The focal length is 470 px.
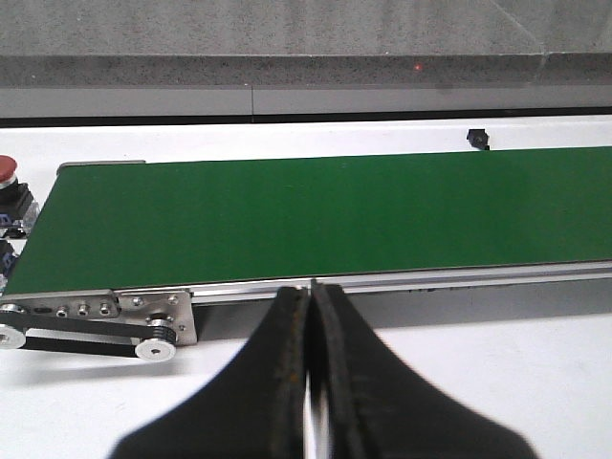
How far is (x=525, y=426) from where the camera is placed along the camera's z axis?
33.7cm

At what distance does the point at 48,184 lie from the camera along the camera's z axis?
523 millimetres

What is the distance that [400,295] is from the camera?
1.393 ft

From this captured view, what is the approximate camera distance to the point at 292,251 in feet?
1.199

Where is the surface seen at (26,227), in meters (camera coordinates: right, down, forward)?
(-0.271, 0.018, 0.456)

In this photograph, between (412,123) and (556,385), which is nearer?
(556,385)

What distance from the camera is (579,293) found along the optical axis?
0.432 meters

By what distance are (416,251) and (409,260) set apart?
12mm

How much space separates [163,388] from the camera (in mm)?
352

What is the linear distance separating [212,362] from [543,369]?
0.260 meters

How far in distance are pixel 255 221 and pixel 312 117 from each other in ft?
0.962

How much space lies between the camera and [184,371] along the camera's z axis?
1.192ft

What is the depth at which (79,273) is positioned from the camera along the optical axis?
34.2cm

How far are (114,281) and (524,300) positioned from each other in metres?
0.345

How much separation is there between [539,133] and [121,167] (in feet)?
1.720

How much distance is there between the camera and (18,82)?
0.568 metres

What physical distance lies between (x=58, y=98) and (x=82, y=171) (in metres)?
0.221

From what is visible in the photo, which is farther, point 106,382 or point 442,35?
point 442,35

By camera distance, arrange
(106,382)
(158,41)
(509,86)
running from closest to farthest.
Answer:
(106,382), (158,41), (509,86)

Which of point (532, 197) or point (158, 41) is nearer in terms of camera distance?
point (532, 197)

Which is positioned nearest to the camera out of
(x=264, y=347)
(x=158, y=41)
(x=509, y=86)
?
(x=264, y=347)

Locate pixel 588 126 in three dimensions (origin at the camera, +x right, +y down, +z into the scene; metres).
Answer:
(0.386, -0.112, 0.648)

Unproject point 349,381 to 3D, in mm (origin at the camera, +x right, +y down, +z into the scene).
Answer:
(7, 27, 74)
